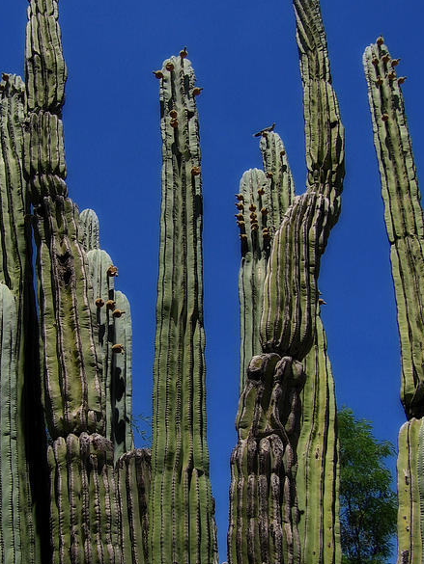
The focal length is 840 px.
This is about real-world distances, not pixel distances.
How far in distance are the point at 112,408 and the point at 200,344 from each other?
120 centimetres

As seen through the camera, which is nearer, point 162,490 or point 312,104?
point 162,490

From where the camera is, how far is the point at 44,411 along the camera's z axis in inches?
173

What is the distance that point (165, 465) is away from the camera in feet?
14.3

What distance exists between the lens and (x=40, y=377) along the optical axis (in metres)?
4.85

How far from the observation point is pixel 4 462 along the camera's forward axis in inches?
164

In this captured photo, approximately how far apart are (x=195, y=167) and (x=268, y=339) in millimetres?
1224

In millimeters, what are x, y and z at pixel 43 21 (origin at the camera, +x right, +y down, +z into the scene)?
(-1097, -1702, 5447)

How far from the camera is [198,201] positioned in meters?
5.01

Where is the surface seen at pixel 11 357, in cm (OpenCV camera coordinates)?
(-109, 41, 446)

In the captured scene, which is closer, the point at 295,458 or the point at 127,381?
the point at 295,458

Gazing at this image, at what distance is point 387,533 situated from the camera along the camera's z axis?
38.6 ft

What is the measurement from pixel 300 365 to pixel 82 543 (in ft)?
4.87

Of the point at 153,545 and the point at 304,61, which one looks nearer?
the point at 153,545

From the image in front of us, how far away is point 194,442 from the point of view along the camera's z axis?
443cm

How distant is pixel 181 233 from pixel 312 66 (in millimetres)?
1771

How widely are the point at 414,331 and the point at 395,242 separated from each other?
0.70m

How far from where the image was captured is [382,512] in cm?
1179

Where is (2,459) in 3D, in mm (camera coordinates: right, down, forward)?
(-1062, 901, 4176)

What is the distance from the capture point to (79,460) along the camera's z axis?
413 cm

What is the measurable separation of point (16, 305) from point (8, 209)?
28.3 inches
